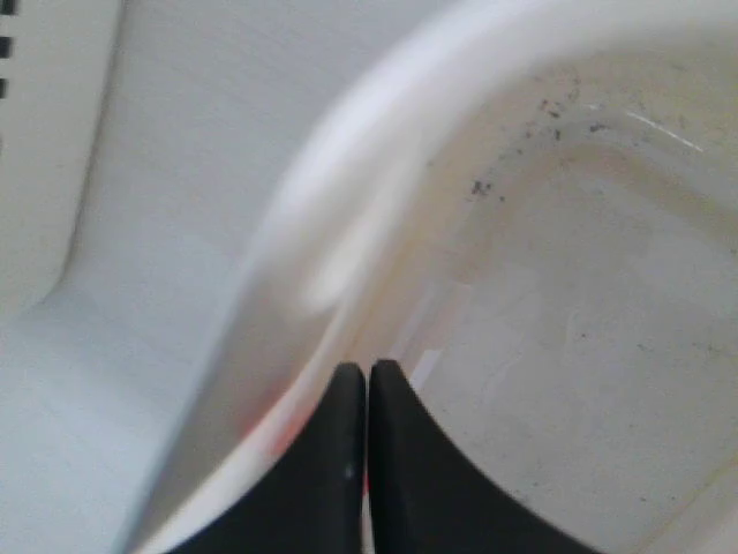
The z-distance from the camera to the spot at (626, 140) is 7.0 in.
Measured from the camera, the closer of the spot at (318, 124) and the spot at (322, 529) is the spot at (322, 529).
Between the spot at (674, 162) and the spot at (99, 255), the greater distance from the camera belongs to the spot at (99, 255).
